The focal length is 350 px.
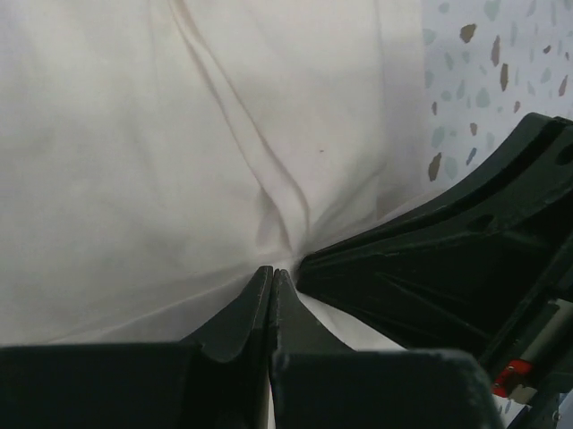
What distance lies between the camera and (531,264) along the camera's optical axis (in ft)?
0.396

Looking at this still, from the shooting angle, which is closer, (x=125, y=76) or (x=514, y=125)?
(x=125, y=76)

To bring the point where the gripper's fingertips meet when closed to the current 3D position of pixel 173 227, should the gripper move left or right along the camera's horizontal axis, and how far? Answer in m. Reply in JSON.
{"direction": "left", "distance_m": 0.040}

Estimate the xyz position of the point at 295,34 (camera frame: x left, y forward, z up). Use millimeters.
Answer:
(-2, 158, 84)

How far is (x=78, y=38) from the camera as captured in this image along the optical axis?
0.372ft

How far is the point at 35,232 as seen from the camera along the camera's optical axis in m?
0.116

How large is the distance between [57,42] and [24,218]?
5.8cm

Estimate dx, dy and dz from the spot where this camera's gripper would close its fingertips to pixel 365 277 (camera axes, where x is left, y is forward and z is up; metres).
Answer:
(-0.039, -0.002, -0.001)

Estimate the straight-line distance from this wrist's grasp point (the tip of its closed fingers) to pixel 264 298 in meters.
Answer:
0.041

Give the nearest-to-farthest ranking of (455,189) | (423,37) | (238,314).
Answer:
(238,314)
(455,189)
(423,37)

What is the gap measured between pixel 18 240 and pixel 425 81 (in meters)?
0.221

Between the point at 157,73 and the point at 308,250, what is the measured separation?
10.3 cm

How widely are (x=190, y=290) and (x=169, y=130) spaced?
6.7 cm

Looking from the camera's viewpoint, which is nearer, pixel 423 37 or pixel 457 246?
pixel 457 246

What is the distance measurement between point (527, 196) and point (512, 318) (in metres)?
0.044

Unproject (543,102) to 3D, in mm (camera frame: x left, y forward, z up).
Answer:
(-227, 313, 105)

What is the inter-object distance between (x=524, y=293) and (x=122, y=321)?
0.493 feet

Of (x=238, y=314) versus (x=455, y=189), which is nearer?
(x=238, y=314)

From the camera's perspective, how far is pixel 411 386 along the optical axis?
31 millimetres

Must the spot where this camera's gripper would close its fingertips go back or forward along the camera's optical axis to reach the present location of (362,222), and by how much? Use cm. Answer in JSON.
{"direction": "forward", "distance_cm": 4.9}

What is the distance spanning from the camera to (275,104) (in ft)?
0.509

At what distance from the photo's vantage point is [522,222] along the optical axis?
0.384ft

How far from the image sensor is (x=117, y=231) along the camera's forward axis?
0.130m

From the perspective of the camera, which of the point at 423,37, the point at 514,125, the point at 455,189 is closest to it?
the point at 455,189

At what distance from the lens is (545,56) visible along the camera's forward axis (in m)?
0.300

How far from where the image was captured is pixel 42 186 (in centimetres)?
11.5

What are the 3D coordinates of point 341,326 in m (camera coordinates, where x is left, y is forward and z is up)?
(-0.028, 0.199, -0.062)
